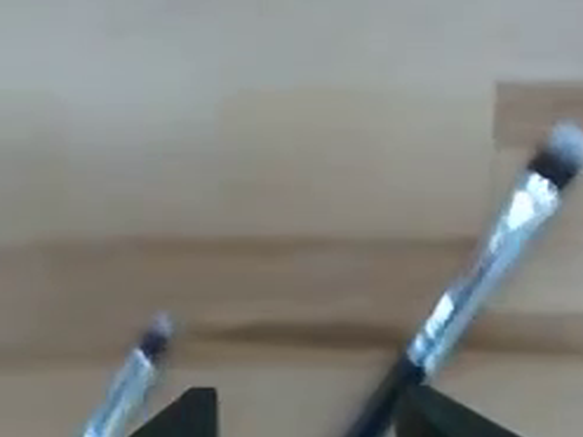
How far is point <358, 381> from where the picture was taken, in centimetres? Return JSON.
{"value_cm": 15.1}

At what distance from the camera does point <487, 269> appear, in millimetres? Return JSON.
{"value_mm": 149}

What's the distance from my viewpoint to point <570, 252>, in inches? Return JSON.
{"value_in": 5.9}

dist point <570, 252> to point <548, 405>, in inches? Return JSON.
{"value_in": 1.2}

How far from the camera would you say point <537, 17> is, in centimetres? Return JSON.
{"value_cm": 14.5}

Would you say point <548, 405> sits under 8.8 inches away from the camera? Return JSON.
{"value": true}

